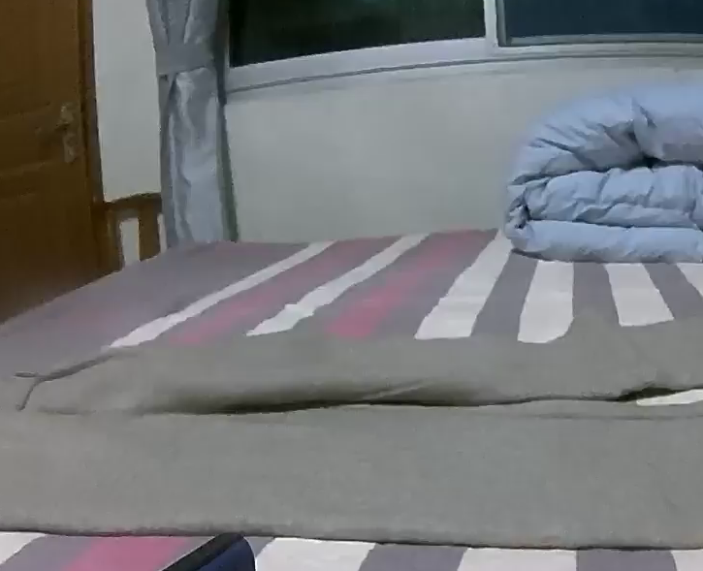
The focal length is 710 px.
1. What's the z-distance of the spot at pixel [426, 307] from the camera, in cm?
82.4
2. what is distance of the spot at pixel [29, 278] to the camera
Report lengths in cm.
230.4
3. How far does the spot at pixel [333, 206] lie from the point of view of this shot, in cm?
206.7
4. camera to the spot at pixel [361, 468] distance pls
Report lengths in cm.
43.5
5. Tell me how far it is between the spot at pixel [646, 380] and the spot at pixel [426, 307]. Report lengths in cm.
34.8
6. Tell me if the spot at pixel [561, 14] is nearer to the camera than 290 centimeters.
Yes
